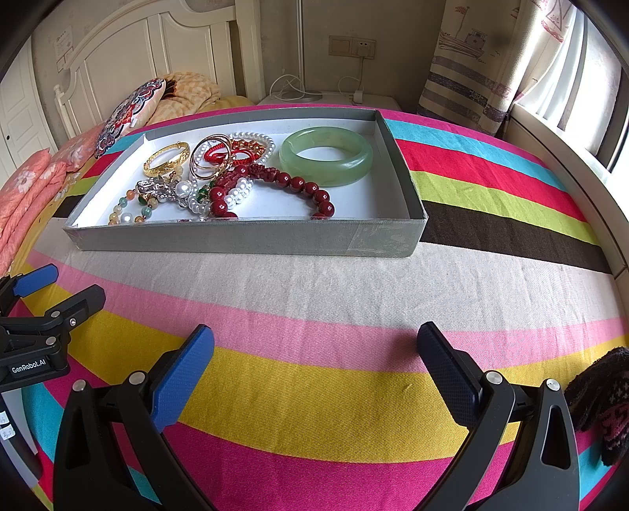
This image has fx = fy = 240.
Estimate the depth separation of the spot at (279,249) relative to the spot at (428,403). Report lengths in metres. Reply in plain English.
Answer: That's about 0.047m.
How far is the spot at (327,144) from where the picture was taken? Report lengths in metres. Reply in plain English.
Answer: About 0.206m from the camera.
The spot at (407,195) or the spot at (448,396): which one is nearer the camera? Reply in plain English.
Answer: The spot at (448,396), I think.
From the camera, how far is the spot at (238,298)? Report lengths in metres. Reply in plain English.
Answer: Roughly 0.129m from the viewpoint.
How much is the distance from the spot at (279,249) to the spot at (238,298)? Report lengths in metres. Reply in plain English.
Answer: It comes to 0.037m.
